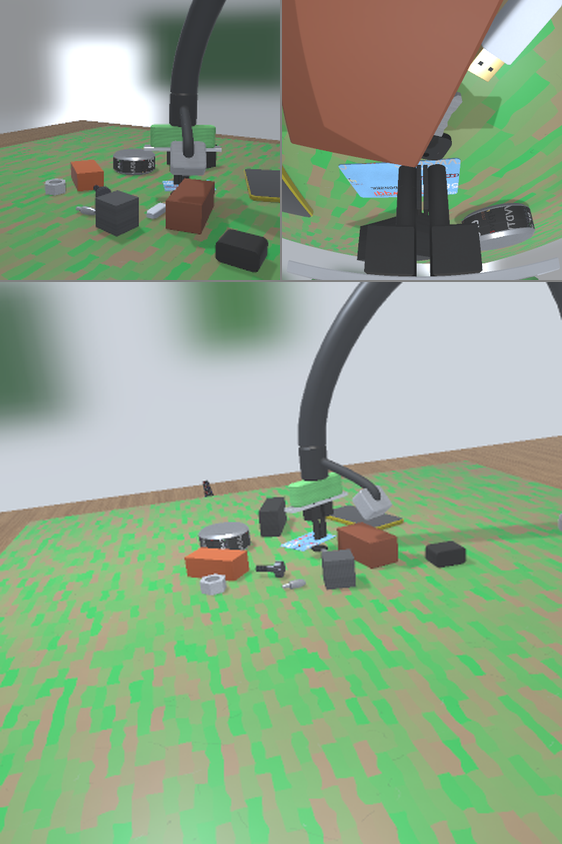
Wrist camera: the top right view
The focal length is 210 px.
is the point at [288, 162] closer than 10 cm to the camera no
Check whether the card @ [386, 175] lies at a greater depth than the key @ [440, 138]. yes
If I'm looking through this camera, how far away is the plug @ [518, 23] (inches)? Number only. 2.4
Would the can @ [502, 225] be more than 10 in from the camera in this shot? no
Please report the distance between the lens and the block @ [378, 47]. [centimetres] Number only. 3.9
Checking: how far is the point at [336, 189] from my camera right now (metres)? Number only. 0.174
